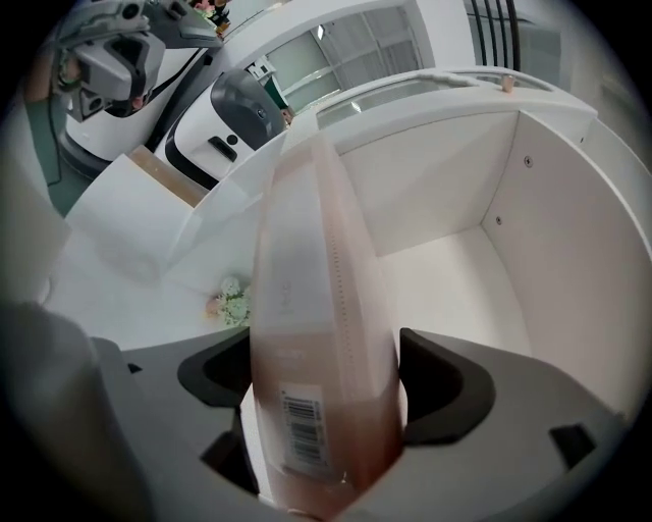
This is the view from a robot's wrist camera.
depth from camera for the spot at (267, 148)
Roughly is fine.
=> approximately 325 millimeters
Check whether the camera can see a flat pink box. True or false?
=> true
